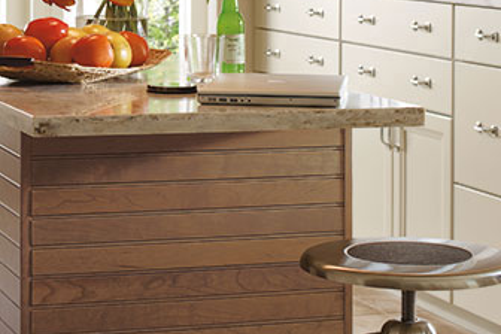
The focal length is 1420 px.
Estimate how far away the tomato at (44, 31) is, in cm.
300.6
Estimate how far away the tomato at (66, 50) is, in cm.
293.2
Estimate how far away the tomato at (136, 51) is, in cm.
309.0
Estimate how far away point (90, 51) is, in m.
2.898
